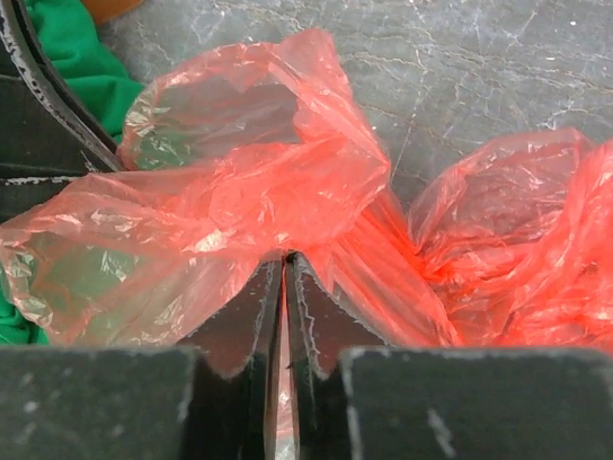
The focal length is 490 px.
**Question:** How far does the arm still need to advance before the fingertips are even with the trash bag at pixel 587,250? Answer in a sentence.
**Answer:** Along where the gripper points, the separation between its tips and the trash bag at pixel 587,250 is 4.8cm.

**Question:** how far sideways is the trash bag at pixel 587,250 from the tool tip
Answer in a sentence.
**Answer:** The sideways correction needed to align the end effector with the trash bag at pixel 587,250 is 14.4cm right.

